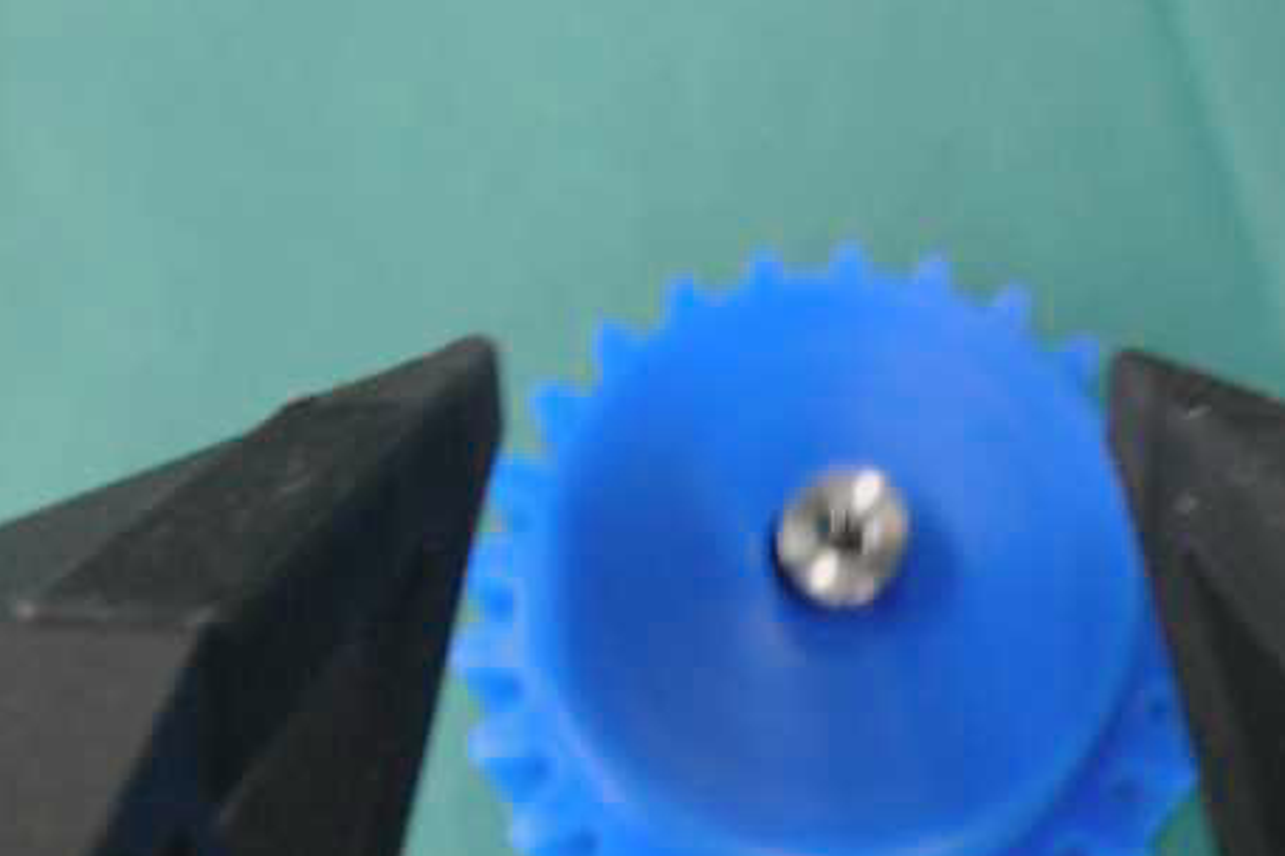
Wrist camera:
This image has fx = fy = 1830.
### Could you tell me the width of the silvery shaft @ (843, 542)? Tell me briefly.
The silvery shaft @ (843, 542): about 1.2 centimeters.

